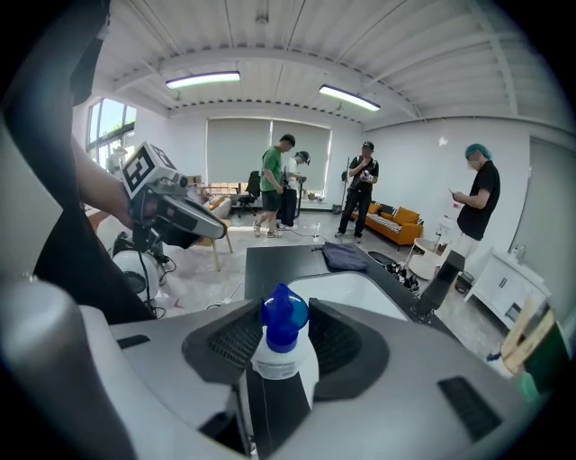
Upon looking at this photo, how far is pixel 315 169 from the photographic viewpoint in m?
3.588

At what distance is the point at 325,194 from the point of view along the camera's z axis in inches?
151.97

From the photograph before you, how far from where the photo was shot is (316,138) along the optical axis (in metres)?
3.269

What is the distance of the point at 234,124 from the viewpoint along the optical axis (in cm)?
278.3

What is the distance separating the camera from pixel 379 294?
1.117 ft

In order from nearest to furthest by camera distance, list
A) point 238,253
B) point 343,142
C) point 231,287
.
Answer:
point 231,287 → point 238,253 → point 343,142

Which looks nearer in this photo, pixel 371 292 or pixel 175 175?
pixel 175 175

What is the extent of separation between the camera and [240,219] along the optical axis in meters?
2.961

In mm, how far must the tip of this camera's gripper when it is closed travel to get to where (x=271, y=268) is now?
310

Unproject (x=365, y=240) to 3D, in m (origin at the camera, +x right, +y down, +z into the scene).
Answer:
(1.530, 0.157, 2.444)

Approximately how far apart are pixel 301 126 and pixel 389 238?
11.635 ft

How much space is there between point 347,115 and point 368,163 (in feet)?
7.964

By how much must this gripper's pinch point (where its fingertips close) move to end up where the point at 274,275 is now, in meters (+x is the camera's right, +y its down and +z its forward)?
(-0.030, 0.071, 0.273)

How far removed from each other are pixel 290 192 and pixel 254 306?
2353 mm

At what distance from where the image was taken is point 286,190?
2315mm

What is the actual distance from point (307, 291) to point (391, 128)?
423.9 centimetres

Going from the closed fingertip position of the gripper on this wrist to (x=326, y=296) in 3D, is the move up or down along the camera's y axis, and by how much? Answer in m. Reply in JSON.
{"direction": "down", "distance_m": 0.141}

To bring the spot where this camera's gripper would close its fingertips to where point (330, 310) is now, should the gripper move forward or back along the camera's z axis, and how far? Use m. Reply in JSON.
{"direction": "back", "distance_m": 0.021}

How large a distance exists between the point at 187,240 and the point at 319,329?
9.38 inches

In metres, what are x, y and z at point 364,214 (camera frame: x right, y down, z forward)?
(1.382, -0.324, 2.228)

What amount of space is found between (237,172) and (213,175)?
634mm

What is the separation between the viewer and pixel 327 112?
2.973 meters

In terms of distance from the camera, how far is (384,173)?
9.417ft

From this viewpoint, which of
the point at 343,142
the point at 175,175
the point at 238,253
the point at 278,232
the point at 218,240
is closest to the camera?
the point at 175,175

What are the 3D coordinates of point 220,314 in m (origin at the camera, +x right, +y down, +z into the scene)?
(-0.042, 0.051, 0.072)

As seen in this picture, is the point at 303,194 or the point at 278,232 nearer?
the point at 278,232

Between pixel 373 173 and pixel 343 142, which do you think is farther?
pixel 343 142
